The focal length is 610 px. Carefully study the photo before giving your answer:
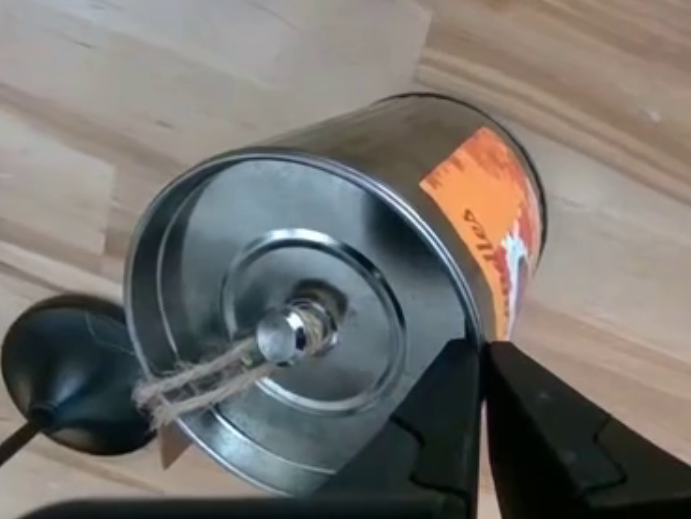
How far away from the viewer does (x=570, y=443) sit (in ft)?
0.212

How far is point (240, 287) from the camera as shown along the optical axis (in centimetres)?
13.1

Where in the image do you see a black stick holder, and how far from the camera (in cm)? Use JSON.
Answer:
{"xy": [73, 381], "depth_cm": 23.5}

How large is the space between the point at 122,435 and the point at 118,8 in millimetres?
155

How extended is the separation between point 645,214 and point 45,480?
0.272 m

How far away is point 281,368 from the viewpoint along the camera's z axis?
13.3 cm

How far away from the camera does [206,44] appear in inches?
7.90

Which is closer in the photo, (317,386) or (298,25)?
(317,386)

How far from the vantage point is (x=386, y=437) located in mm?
69

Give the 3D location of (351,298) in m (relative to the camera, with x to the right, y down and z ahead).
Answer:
(0.002, 0.008, 0.121)

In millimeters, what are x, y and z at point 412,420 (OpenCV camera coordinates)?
(8, 19, 73)

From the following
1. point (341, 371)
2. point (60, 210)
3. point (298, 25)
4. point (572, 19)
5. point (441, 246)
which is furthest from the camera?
point (60, 210)

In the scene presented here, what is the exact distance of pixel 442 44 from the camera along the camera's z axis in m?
0.183

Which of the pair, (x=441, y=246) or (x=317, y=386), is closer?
(x=441, y=246)

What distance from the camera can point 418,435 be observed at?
6.9cm

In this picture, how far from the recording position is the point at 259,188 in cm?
12.1

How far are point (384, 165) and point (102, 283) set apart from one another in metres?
0.164

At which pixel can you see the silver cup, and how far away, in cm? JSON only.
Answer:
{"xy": [311, 343], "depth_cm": 11.9}
